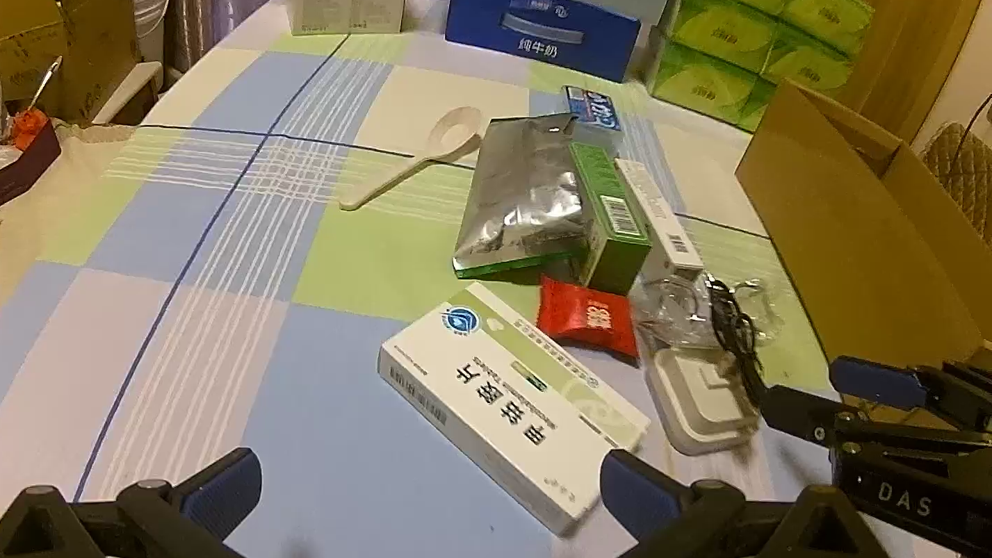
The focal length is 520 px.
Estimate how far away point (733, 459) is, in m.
0.255
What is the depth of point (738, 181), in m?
0.463
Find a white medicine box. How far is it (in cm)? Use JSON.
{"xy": [509, 402], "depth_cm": 23.2}
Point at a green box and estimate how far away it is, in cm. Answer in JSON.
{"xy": [610, 218], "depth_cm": 28.8}
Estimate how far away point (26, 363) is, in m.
0.226
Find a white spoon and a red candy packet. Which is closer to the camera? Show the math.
White spoon: pixel (416, 162), depth ≈ 38.1 cm
Red candy packet: pixel (589, 315), depth ≈ 28.2 cm
Compare the depths: 28.2 < 38.1
Closer to the camera: red candy packet
